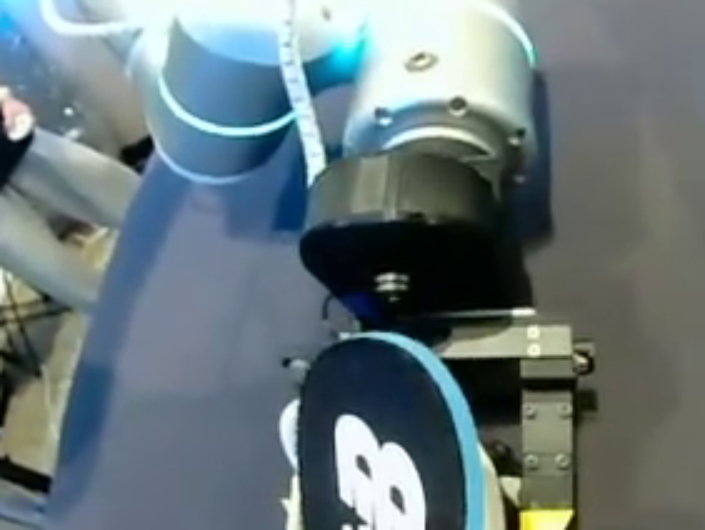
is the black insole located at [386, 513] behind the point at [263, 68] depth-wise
No
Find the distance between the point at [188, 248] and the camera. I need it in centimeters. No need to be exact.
Looks like 45 cm.
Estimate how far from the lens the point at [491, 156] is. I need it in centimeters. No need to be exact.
Its depth is about 23 cm.
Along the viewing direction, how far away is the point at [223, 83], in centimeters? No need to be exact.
Depth: 28 cm.
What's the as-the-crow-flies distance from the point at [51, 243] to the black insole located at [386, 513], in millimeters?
It comes to 1584 mm.
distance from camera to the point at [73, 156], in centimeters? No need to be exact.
It's about 138 cm away.
